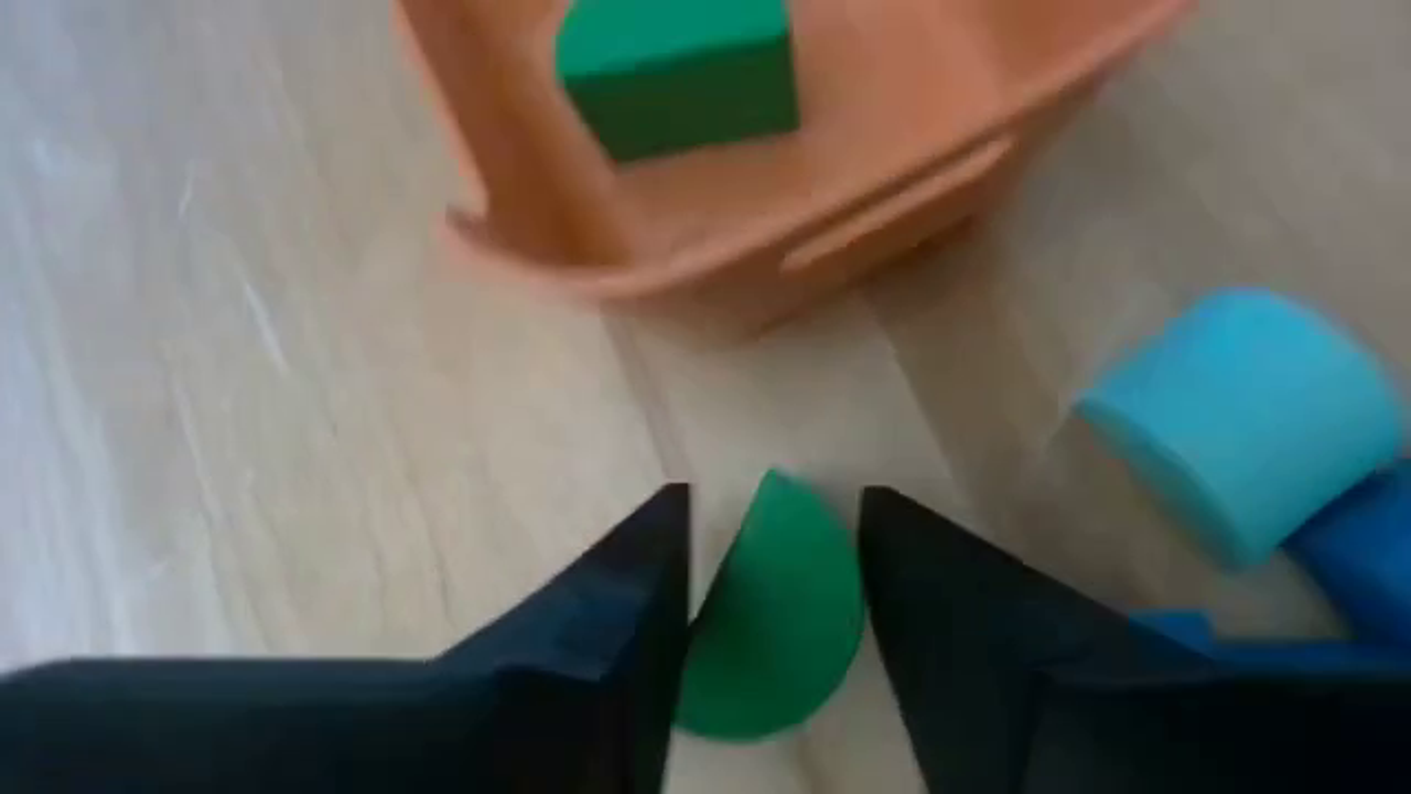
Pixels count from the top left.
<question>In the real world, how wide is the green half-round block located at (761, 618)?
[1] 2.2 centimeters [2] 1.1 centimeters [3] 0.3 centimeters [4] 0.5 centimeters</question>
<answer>1</answer>
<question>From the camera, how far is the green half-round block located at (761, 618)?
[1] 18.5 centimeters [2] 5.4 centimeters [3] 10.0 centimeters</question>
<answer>3</answer>
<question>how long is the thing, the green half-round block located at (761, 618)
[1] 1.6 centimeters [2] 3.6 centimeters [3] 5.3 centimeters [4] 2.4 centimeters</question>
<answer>2</answer>
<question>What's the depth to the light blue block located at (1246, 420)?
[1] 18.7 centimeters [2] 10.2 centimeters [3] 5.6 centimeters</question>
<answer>2</answer>
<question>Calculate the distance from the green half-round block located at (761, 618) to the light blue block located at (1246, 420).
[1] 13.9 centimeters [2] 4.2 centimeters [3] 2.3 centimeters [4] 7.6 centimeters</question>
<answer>4</answer>
